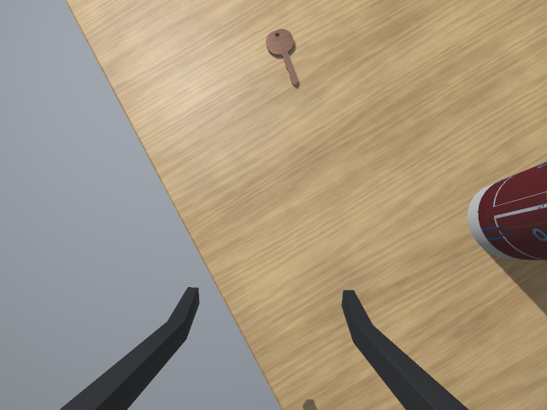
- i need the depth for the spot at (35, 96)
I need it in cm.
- It's 138.8 cm away.
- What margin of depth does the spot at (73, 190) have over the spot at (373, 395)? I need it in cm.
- My estimate is 106.3 cm.
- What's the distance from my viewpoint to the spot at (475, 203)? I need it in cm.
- I'd say 23.2 cm.
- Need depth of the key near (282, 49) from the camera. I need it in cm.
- Around 27.7 cm.
